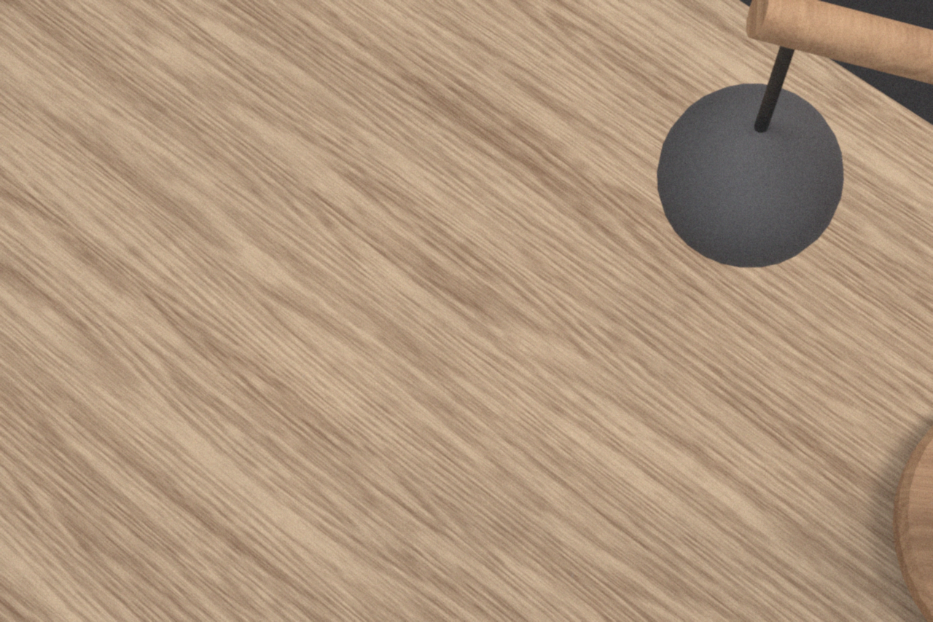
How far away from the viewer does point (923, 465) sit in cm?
59.9

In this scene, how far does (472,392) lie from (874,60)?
1.077 feet

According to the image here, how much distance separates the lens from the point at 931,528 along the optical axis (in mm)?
589

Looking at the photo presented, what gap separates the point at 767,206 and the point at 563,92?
1.104ft

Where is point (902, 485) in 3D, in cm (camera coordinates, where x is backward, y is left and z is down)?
(-59.8, -16.3, 6.5)

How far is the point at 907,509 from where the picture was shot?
1.943 ft

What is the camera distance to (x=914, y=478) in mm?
597

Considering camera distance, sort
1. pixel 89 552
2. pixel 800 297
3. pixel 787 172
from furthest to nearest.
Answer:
pixel 800 297
pixel 89 552
pixel 787 172

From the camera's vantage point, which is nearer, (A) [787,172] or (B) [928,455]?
(A) [787,172]

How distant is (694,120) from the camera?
36.2 centimetres

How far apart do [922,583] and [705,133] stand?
28.6 centimetres

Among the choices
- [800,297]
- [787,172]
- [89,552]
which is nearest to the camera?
[787,172]

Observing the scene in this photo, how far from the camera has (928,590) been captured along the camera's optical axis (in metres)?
0.579

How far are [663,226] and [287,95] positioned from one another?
0.168 meters

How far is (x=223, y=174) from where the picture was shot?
66.4 centimetres

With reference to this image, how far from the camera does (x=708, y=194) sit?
1.167ft

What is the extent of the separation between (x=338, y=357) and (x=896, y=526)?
0.729ft

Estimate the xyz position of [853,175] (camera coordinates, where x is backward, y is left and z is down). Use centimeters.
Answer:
(-66.5, -16.1, -5.6)

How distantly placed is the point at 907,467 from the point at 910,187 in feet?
0.418

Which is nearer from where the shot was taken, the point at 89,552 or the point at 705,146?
the point at 705,146

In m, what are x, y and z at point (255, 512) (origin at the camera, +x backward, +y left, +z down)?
(-0.605, 0.080, 0.076)

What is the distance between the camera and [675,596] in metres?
0.592

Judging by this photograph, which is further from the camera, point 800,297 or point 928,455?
point 800,297
